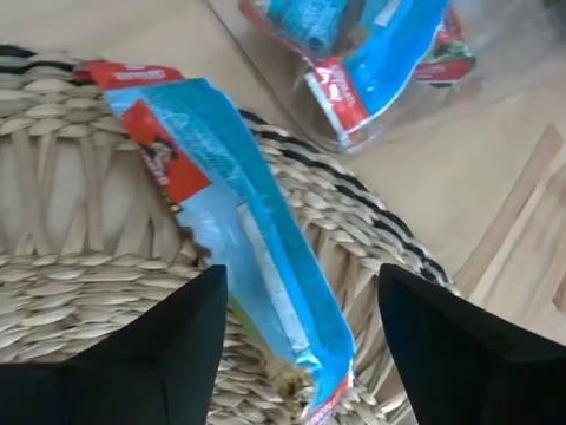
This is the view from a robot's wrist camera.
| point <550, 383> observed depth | 5.0 cm |
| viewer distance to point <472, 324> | 7.0 cm |
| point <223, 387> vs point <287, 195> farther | Point <287, 195> |
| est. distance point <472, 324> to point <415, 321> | 1.5 cm |
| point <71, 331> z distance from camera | 10.7 cm |
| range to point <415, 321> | 8.3 cm |
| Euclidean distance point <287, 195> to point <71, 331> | 8.5 cm |
